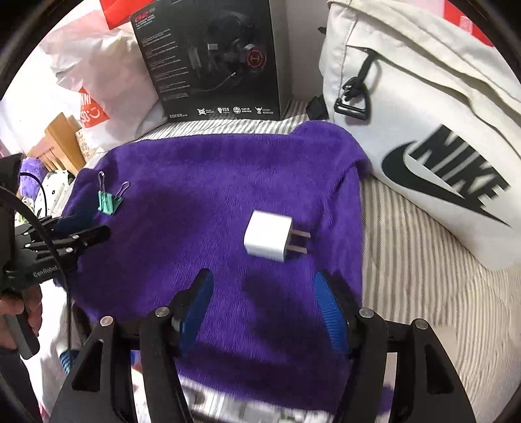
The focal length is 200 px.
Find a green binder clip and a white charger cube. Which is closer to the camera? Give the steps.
Green binder clip: at (109, 203), depth ≈ 19.4 cm
White charger cube: at (268, 234), depth ≈ 13.5 cm
Compare the depths: 13.5 < 19.4
Answer: white charger cube
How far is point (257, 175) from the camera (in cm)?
19.7
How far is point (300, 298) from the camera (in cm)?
13.2
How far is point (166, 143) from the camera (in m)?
0.212
